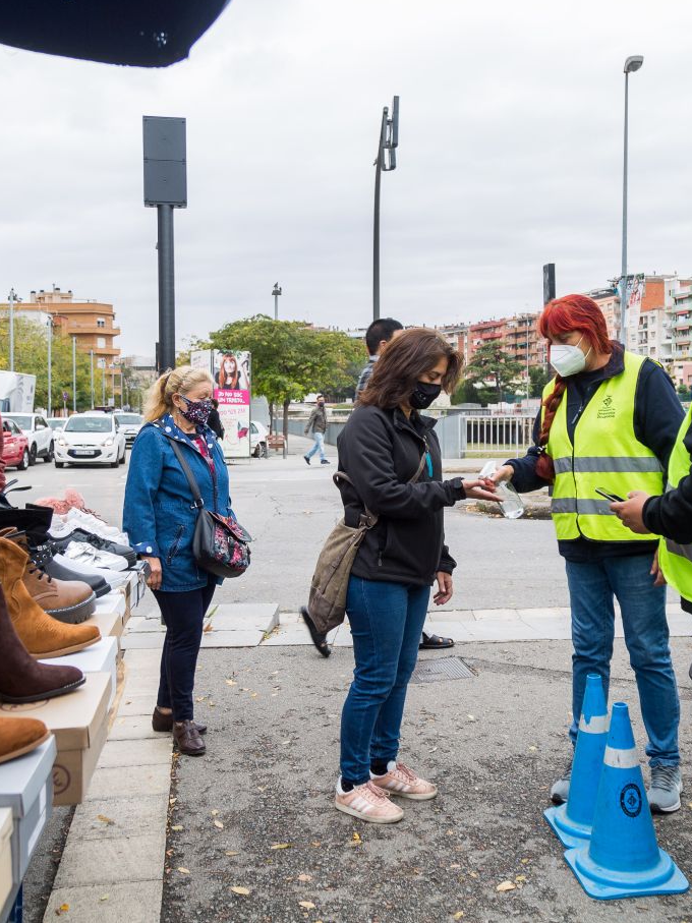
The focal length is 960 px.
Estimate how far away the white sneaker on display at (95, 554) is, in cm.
396.5
